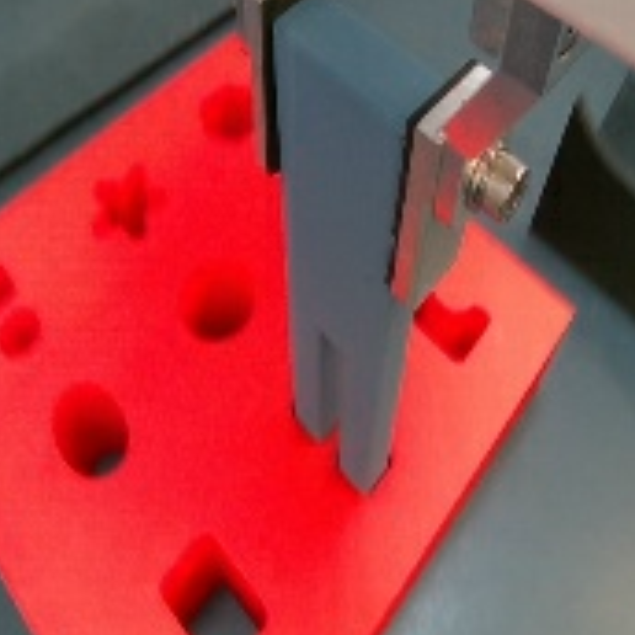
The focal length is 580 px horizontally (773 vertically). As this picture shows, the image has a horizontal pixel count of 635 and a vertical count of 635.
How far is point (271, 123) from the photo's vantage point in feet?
0.473

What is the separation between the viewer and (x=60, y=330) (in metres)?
0.253

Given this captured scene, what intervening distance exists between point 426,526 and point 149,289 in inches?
5.66

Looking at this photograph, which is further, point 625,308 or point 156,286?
point 625,308

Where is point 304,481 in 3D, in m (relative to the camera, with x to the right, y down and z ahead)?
(-0.005, 0.048, 0.225)

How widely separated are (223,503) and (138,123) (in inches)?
6.73

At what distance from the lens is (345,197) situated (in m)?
0.136

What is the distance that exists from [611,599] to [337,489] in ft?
0.439

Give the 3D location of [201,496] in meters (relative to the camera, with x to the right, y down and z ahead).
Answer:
(-0.045, 0.052, 0.221)

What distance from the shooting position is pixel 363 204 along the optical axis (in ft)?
0.435

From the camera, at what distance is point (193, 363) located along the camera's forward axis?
247 millimetres

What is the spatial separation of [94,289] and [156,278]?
0.029 m

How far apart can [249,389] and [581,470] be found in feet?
0.543

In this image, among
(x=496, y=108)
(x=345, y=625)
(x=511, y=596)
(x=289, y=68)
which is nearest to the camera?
(x=496, y=108)

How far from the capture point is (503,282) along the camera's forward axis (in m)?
0.269

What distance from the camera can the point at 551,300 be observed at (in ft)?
0.870

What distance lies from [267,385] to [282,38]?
13.4 cm

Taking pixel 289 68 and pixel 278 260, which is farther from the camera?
pixel 278 260

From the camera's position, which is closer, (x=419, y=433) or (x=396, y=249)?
(x=396, y=249)

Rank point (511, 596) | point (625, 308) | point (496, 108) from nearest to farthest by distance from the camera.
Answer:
1. point (496, 108)
2. point (511, 596)
3. point (625, 308)

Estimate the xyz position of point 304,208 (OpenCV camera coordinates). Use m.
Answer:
(-0.003, -0.021, 0.151)

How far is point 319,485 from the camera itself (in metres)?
0.224

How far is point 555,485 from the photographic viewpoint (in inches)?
10.95
